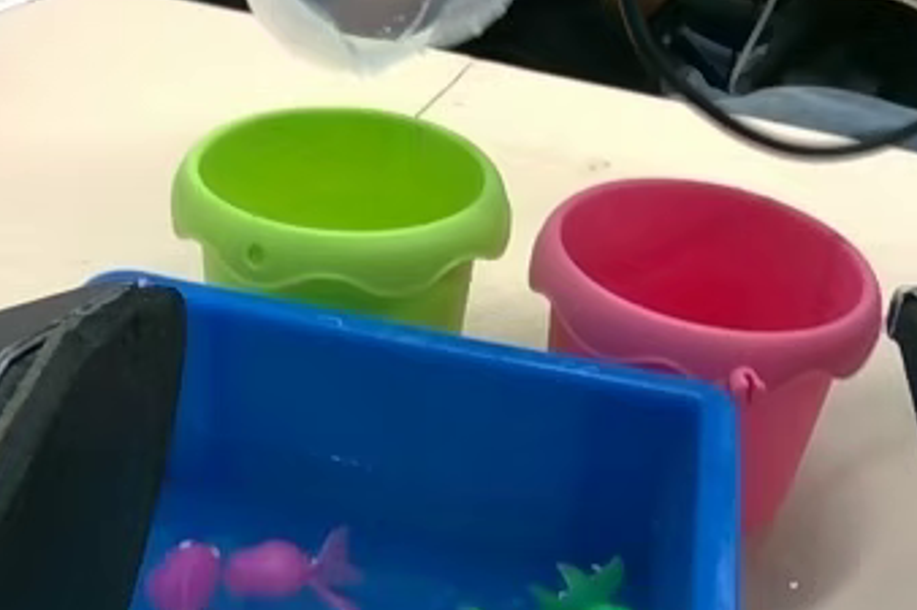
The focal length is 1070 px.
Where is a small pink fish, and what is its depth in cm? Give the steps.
Location: (275, 570)
Endpoints: (223, 576), (359, 576)
Apparent size = 359 - 223 = 136 px
True size: about 3.9 cm
Distance from the camera = focal length * true size / apparent size = 1070 * 3.9 / 136 = 30.7 cm
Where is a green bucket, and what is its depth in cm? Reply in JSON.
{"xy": [419, 193], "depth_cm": 44.3}
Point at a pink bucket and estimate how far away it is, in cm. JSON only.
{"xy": [695, 280], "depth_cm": 41.9}
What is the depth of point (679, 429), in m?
0.309
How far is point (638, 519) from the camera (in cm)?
31.8
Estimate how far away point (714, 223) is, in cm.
41.2
